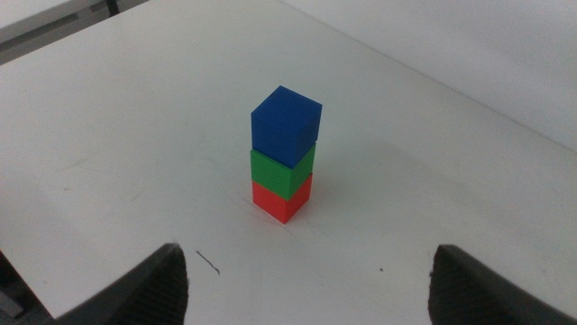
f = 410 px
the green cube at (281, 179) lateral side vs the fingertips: left
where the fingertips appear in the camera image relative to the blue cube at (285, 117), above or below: below
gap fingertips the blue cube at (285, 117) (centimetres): 27.2
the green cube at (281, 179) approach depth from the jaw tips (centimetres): 28.9
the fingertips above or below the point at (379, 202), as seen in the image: below
